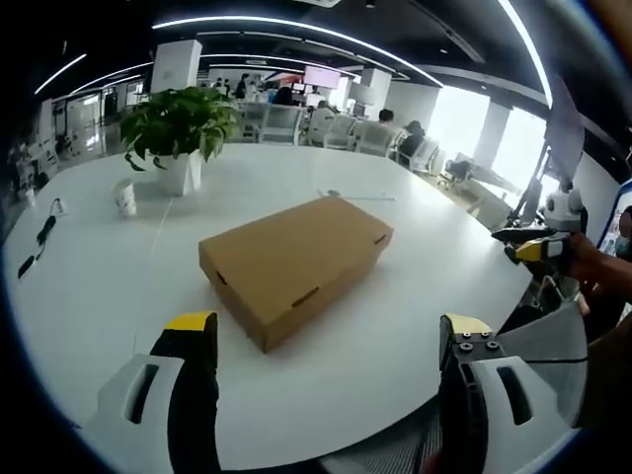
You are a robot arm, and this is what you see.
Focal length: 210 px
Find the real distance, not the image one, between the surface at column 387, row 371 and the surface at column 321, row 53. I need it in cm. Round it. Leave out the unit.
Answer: 703
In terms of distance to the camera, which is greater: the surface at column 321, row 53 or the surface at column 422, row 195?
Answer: surface at column 321, row 53
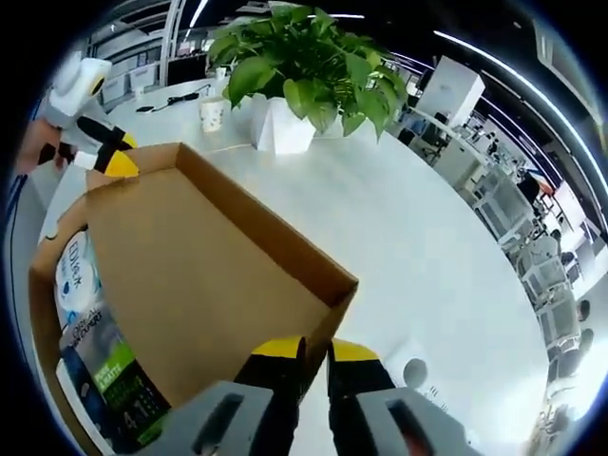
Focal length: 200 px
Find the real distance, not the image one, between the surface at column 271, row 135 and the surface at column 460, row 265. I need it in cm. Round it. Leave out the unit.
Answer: 46
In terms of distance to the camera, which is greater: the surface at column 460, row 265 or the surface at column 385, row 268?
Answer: surface at column 460, row 265
